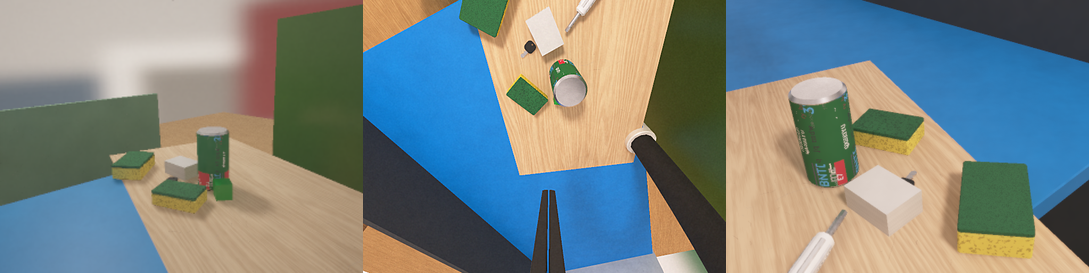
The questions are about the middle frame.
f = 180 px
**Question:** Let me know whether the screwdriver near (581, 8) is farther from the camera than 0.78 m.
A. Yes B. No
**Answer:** B. No

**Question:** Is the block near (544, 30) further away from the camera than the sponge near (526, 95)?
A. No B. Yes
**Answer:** A. No

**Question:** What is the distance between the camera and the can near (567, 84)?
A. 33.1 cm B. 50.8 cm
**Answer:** A. 33.1 cm

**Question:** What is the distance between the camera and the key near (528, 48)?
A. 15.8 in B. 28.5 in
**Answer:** A. 15.8 in

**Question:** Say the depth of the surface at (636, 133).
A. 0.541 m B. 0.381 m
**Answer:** A. 0.541 m

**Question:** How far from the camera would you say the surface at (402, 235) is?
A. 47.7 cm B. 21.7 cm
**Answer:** A. 47.7 cm

